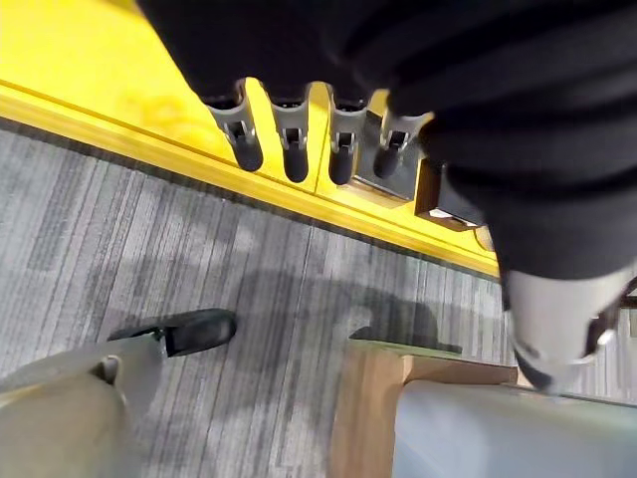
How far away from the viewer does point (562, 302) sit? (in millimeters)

The camera is 102 millimeters from point (562, 302).

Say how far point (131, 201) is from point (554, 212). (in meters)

Straight line: 0.653 meters.

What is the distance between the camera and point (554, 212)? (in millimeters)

It's about 94 millimeters away.

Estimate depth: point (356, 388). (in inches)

Its depth is about 26.4 inches.

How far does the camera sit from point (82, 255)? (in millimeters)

542 millimeters from the camera.

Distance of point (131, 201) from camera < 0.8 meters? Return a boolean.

True

